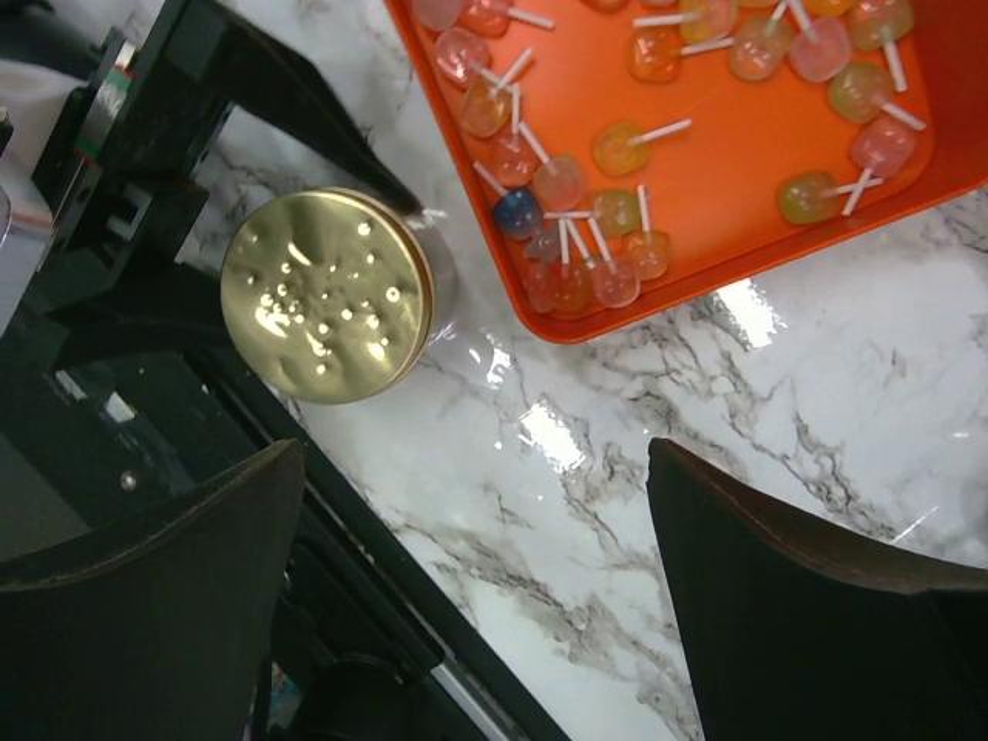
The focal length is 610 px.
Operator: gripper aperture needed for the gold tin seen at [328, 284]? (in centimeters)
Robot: About 8.4 cm across.
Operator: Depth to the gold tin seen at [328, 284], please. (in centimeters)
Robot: 22.7 cm.
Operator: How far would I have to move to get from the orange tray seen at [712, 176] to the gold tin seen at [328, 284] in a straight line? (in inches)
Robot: Roughly 6.6 in in a straight line.
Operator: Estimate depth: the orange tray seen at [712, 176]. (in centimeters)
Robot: Roughly 26.2 cm from the viewpoint.
